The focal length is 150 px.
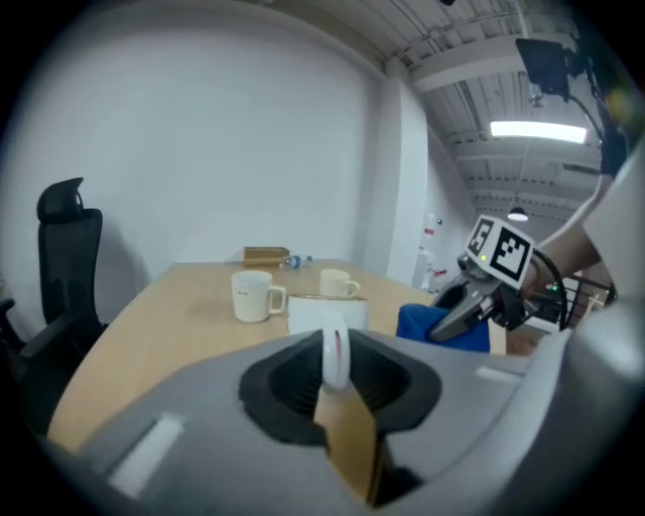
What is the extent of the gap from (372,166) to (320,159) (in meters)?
0.49

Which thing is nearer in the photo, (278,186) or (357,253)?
(278,186)

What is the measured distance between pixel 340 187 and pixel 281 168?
1.381 ft

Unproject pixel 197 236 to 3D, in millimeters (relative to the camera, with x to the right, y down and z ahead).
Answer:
(-625, -97, 609)

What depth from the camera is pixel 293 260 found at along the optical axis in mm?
744

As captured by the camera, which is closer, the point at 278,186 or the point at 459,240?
the point at 278,186

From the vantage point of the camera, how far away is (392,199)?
40.43 inches

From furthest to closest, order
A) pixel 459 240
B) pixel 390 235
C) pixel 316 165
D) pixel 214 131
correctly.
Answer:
pixel 459 240 > pixel 390 235 > pixel 316 165 > pixel 214 131

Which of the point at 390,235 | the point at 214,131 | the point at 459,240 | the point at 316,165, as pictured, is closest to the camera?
the point at 214,131

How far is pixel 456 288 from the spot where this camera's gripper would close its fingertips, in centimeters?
23.8

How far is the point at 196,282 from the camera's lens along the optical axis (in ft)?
1.39

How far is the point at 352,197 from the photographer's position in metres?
1.07

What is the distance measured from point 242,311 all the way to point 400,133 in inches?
56.79

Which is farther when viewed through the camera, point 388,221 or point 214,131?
point 388,221

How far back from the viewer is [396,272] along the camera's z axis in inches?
46.08

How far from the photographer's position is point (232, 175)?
0.64m

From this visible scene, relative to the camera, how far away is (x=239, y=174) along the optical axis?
0.66 metres

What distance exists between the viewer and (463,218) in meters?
3.01

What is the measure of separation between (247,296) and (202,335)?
0.389 feet

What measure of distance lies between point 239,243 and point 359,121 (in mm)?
1260

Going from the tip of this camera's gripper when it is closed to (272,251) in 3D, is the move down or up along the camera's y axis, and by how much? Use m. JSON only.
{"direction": "up", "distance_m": 0.078}

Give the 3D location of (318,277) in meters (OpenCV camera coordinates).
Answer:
(-0.027, 0.093, 0.654)

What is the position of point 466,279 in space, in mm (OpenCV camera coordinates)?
(233, 39, 196)

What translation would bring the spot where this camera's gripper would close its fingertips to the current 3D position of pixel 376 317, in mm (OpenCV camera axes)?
(128, 111, 266)

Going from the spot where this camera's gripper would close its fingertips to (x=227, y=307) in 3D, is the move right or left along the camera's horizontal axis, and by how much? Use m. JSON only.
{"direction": "left", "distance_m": 0.251}

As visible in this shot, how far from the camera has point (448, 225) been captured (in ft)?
7.95

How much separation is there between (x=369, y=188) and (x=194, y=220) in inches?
47.11
